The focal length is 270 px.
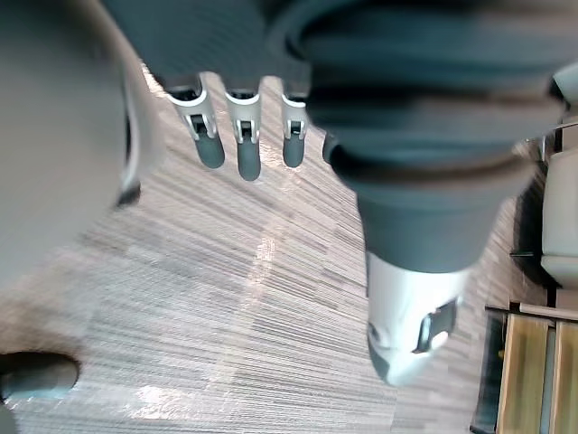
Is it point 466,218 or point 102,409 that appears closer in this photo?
point 466,218

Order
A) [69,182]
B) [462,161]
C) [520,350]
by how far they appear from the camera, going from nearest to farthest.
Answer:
[462,161] < [69,182] < [520,350]

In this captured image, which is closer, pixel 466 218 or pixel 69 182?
pixel 466 218

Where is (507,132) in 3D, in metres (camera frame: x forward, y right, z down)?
(0.056, 0.043, -0.019)

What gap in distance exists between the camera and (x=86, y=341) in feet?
1.611

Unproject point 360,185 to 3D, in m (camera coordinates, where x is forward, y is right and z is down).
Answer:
(0.069, 0.017, -0.010)

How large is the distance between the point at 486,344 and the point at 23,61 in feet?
5.319

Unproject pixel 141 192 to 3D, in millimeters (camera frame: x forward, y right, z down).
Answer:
(552, -310, -63)

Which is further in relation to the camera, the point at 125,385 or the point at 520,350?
the point at 520,350

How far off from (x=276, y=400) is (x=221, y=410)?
0.149 m

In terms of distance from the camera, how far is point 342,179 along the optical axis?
0.248 feet

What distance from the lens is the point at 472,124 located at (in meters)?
0.054

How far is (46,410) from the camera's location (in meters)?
0.454

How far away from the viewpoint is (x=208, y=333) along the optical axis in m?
0.611

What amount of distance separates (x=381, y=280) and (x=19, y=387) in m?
0.608

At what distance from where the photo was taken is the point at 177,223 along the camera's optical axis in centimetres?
58.7

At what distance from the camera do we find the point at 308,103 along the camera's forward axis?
6.6cm

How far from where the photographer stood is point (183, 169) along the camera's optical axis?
601 millimetres

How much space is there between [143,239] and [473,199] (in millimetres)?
598

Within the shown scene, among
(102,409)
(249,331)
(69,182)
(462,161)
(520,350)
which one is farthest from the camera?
(520,350)

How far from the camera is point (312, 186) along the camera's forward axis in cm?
78.9

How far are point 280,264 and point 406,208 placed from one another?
26.37 inches

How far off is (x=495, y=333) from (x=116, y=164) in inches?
64.98
